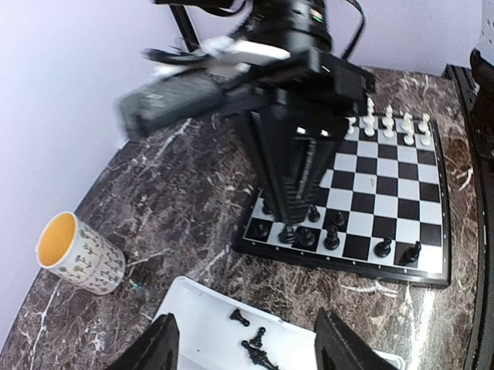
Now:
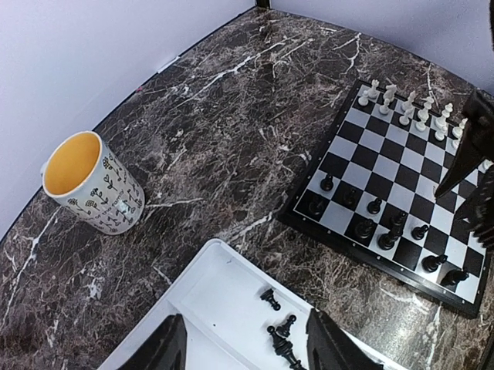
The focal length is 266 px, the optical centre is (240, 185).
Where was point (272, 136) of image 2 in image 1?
[219, 180]
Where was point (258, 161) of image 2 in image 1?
[210, 205]
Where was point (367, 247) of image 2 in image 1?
[315, 251]
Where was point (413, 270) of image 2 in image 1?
[366, 260]
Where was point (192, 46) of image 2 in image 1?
hidden
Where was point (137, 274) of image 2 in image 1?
[130, 322]
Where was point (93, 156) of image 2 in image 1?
[71, 230]
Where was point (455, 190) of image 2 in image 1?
[395, 175]
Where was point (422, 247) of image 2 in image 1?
[370, 237]
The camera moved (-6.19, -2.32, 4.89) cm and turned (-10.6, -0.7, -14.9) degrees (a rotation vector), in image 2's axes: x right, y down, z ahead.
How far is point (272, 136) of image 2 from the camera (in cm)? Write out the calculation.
Match in image 1: (219, 180)
Lens distortion: small
With the camera's turn undone = (219, 180) rotated by (10.6, 0.7, 14.9) degrees = (230, 126)
Disparity in x = 230 − 272 = -42 px
Pixels from centre = 230 − 240 = -10 px
Depth = (focal length × move right − pixels from centre × move ahead) / disparity = (266 × (-6.19) − (-10) × 4.89) / (-42) = (-1646.54 − (-48.9)) / (-42) = -1597.64 / (-42) = 38.0 cm
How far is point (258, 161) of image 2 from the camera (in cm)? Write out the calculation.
Match in image 1: (210, 205)
Lens distortion: small
With the camera's turn undone = (210, 205) rotated by (10.6, 0.7, 14.9) degrees = (215, 148)
Disparity in x = 215 − 258 = -43 px
Pixels from centre = 215 − 240 = -25 px
Depth = (focal length × move right − pixels from centre × move ahead) / disparity = (266 × (-6.19) − (-25) × 4.89) / (-43) = (-1646.54 − (-122.25)) / (-43) = -1524.29 / (-43) = 35.4 cm
